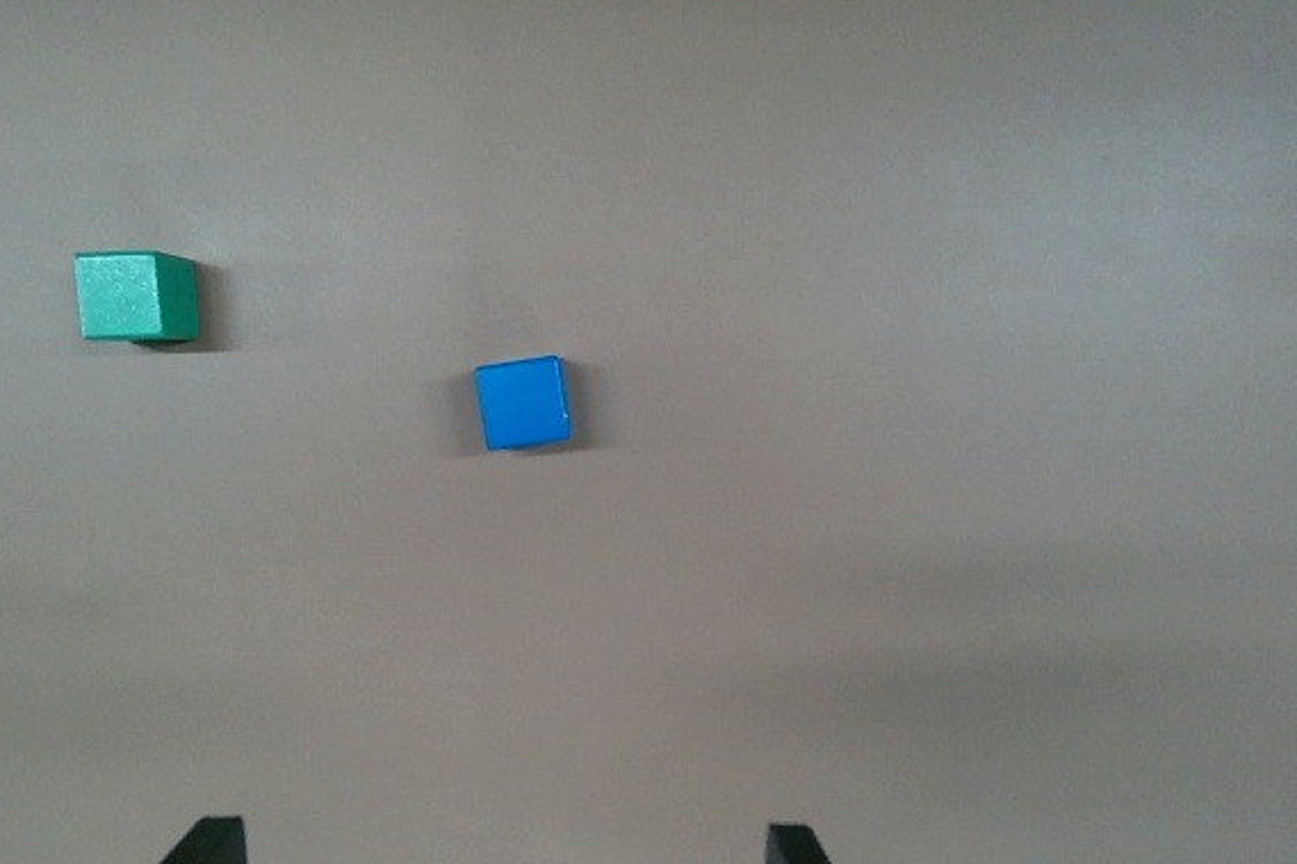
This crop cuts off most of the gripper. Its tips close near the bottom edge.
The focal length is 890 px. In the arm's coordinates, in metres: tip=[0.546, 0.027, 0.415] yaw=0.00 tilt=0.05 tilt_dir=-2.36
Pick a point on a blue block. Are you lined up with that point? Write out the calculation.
Blue block: pixel (520, 402)
Going straight down, the gripper lands at: (571, 517)
Offset right in the image ≈ -0.027 m
Offset up in the image ≈ 0.076 m
Image right, in the arm's axes = (cos(yaw), sin(yaw)) = (cos(0.00), sin(0.00)) = (1.000, 0.000)
Image up, in the arm's axes = (-sin(yaw), cos(yaw)) = (0.000, 1.000)
Move = offset right * image right + offset up * image up = -0.027 * (1.000, 0.000) + 0.076 * (0.000, 1.000) = (-0.027, 0.076) m
Goal = tip + move = (0.546, 0.027) + (-0.027, 0.076) = (0.519, 0.103) m
Length of the move = sqrt((-0.027)^2 + 0.076^2) = 0.081 m
Lined up (within 0.02 m)? 0.081 >= 0.02, so no
